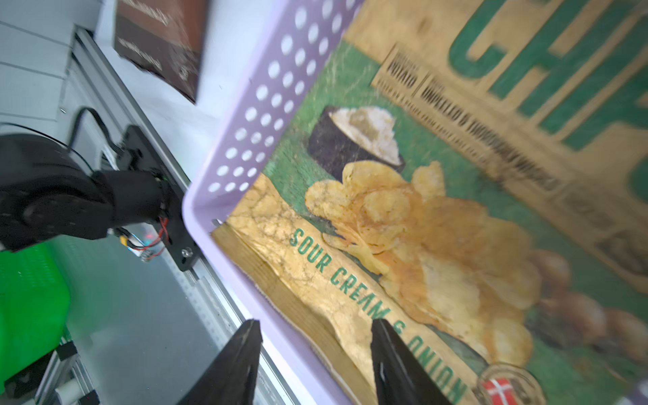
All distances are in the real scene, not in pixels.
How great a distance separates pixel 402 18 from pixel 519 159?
0.09m

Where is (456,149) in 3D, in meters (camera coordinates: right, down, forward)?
(0.071, -0.025, 0.113)

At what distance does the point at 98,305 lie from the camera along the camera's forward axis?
0.42 meters

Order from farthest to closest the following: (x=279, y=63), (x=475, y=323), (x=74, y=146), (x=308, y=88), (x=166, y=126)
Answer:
(x=74, y=146) → (x=166, y=126) → (x=308, y=88) → (x=279, y=63) → (x=475, y=323)

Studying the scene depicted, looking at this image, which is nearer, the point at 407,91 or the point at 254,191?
the point at 407,91

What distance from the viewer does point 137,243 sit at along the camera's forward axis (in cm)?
31.1

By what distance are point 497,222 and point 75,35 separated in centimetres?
59.7

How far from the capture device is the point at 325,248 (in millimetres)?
141

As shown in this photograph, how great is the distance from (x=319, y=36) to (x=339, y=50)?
0.03 m

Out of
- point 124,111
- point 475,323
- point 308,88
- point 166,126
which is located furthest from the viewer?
point 124,111

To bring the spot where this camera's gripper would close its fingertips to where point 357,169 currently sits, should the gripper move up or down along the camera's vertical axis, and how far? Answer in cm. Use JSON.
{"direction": "up", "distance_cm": 6.9}

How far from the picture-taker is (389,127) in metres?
0.12

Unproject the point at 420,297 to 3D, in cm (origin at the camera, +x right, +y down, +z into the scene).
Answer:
(5.8, 4.8, 12.4)

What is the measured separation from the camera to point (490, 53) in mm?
104

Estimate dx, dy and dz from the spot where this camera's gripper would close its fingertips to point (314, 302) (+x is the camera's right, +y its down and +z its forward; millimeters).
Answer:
(-1, 8, 47)

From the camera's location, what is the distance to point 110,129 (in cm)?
34.9

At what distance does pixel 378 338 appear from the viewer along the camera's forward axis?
0.292 ft

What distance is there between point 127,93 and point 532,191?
452 millimetres

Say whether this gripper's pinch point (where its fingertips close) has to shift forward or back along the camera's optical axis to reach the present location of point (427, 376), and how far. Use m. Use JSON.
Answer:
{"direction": "back", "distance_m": 0.030}

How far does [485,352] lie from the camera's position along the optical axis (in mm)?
116

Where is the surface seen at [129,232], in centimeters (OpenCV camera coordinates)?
(-26.3, 3.9, 32.2)

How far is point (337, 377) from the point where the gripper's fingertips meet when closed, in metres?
0.06

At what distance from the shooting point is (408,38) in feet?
0.38

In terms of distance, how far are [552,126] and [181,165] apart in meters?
0.34

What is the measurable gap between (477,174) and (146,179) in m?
0.33

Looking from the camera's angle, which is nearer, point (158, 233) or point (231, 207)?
point (231, 207)

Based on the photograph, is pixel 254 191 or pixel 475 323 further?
pixel 254 191
